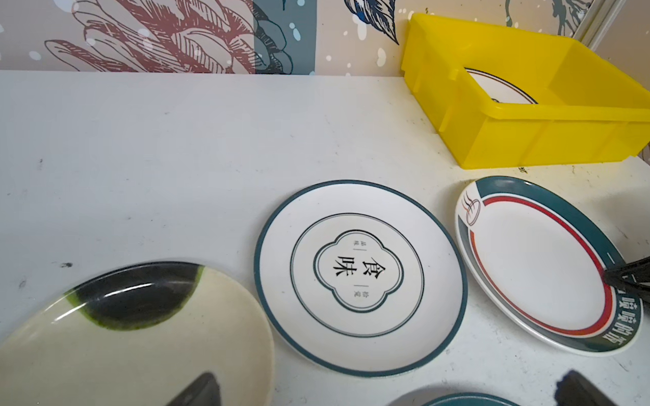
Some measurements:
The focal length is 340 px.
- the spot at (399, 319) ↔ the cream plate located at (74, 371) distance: 21 centimeters
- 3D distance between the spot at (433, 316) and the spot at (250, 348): 14 centimeters
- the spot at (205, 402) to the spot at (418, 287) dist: 23 centimeters
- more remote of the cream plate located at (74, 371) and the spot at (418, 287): the spot at (418, 287)
